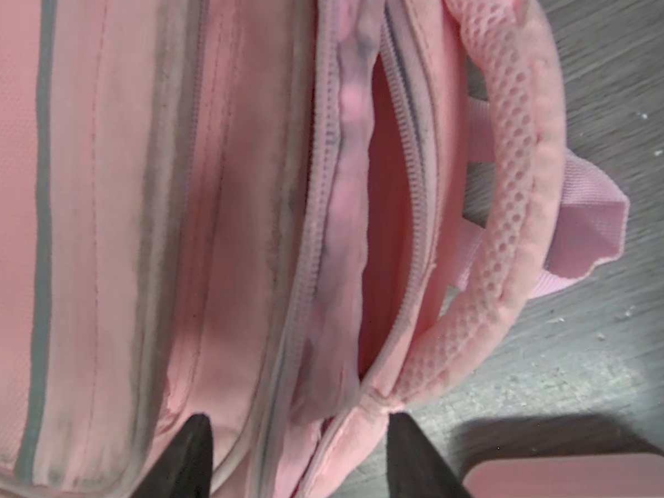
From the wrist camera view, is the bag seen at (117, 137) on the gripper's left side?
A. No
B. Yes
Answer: B
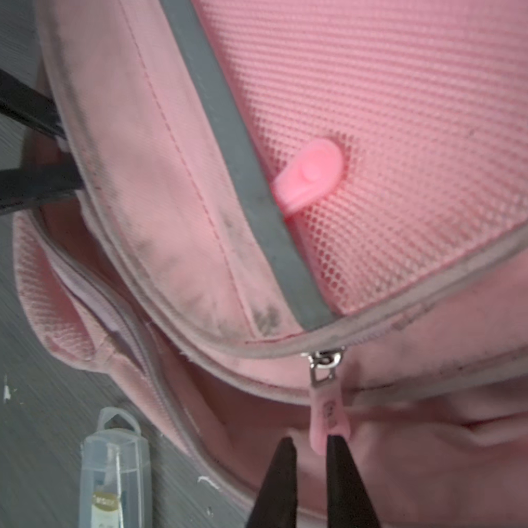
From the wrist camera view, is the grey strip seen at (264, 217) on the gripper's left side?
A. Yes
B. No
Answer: A
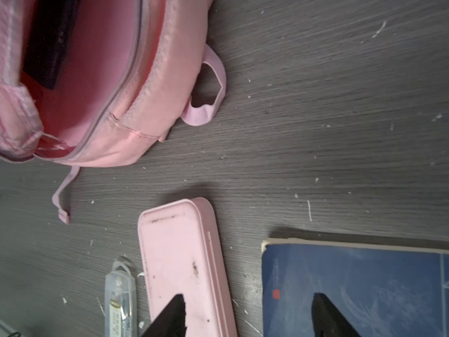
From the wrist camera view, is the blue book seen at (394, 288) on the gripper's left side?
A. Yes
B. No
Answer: B
